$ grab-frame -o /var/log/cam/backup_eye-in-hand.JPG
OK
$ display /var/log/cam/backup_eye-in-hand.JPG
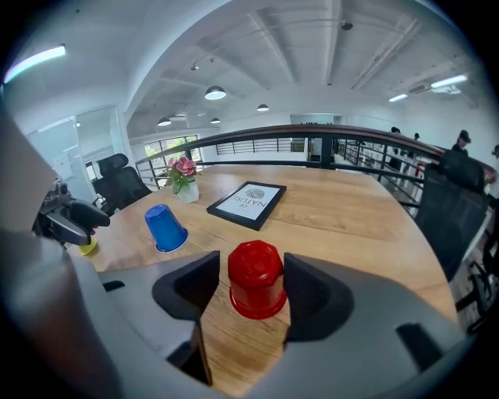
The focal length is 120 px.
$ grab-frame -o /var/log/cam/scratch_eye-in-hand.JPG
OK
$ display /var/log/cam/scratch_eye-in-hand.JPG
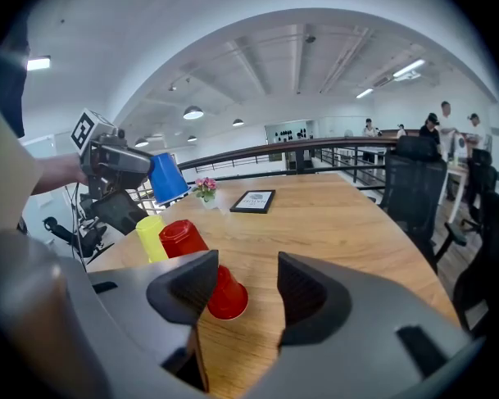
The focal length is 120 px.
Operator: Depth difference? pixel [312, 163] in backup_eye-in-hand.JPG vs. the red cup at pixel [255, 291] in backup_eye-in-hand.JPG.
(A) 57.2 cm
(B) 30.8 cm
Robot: (A)
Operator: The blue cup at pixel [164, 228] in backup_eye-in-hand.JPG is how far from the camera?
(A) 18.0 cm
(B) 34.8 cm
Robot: (A)
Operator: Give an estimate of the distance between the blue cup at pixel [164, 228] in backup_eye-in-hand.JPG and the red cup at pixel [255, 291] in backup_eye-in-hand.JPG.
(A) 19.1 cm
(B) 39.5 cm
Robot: (A)
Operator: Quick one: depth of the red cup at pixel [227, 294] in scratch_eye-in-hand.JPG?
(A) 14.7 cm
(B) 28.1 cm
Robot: (A)
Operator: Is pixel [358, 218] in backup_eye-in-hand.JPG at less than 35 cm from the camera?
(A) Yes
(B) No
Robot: (A)
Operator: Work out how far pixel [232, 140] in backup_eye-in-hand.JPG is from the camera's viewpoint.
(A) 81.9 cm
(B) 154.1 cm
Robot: (A)
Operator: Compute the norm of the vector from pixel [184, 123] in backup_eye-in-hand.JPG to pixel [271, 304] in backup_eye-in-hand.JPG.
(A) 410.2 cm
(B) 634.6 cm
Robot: (B)
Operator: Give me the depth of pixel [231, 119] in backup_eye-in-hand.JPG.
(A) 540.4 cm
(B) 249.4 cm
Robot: (A)
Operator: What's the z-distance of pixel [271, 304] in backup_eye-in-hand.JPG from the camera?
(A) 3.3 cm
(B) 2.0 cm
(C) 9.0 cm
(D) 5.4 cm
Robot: (C)
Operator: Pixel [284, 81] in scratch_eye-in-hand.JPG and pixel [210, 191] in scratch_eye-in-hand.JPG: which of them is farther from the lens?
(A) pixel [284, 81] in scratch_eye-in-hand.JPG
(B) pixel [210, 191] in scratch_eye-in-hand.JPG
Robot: (A)
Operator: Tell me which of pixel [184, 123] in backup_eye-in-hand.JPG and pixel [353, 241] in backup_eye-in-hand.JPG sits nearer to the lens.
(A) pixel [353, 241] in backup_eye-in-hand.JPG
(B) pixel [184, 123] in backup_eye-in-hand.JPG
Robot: (A)
